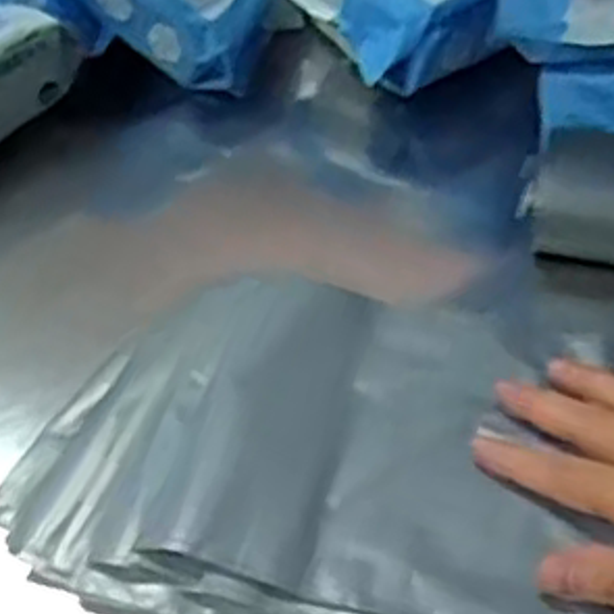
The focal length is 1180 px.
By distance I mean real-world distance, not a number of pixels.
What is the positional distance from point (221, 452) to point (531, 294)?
0.623ft

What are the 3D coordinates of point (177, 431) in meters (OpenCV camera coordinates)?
(-0.060, 0.058, 0.557)

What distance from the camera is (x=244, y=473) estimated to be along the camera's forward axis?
534 mm

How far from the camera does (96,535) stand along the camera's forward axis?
51.7 centimetres

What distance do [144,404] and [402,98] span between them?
29.5 centimetres

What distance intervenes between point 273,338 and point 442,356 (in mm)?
85

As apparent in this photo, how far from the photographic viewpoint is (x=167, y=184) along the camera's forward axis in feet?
2.635

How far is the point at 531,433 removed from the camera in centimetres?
54.0

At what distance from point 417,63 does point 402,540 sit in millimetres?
336

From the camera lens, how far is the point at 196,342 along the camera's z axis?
59.5cm

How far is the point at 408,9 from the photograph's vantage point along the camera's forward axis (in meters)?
0.719

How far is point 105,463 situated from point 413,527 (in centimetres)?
14.4

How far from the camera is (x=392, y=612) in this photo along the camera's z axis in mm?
485

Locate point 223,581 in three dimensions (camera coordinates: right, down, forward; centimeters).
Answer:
(-3.4, 11.1, 49.3)

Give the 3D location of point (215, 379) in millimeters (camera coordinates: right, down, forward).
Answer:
(-44, 35, 578)

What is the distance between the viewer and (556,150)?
2.076ft

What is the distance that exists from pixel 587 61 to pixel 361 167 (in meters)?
0.225

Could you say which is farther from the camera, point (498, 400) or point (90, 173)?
point (90, 173)

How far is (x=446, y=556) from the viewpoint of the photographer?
1.650 feet
